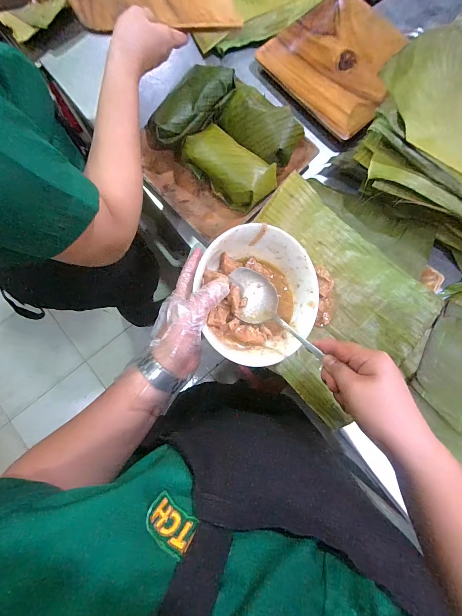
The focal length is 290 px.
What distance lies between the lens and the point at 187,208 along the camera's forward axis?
20.04 inches

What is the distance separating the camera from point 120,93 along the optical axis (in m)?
0.350

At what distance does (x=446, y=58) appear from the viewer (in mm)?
450

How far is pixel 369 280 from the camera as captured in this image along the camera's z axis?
1.576ft

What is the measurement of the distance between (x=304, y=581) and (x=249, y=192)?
449 millimetres

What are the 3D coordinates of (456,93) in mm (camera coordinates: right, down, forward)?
(348, -332, 445)

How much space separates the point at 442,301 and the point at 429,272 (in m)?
0.050

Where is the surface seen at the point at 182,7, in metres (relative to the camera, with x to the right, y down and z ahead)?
(-0.075, -0.464, 0.444)

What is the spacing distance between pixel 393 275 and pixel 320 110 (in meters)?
0.355

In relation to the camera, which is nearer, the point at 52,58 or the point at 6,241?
the point at 6,241

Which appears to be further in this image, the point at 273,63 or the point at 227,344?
the point at 273,63

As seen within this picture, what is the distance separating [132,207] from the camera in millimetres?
378

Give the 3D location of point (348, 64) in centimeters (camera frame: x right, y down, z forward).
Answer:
(23.8, -49.3, 58.2)

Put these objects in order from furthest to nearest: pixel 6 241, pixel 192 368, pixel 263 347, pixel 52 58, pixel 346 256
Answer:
pixel 52 58 → pixel 6 241 → pixel 346 256 → pixel 263 347 → pixel 192 368

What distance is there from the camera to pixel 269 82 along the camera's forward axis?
56.8 cm

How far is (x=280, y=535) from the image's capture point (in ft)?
0.602

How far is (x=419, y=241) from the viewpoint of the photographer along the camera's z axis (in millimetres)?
472

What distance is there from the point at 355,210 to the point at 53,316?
1389 mm

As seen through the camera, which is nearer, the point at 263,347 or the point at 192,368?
the point at 192,368

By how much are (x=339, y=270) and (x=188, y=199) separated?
11.41 inches

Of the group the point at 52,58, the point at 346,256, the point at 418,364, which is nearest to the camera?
the point at 418,364

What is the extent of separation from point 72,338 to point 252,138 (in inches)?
49.91

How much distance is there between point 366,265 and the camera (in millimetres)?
483
